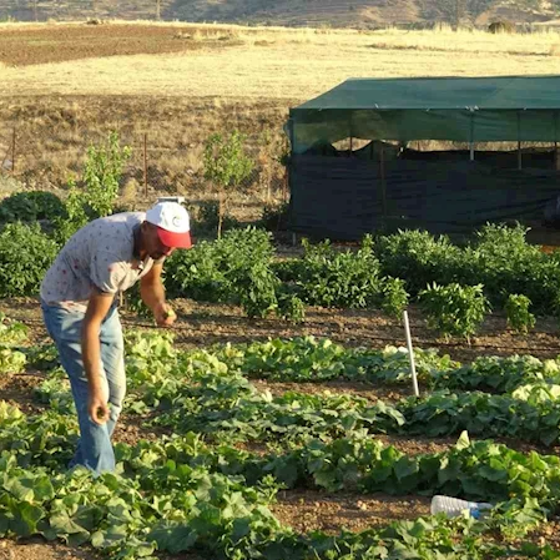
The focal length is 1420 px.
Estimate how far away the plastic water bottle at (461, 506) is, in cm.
728.9
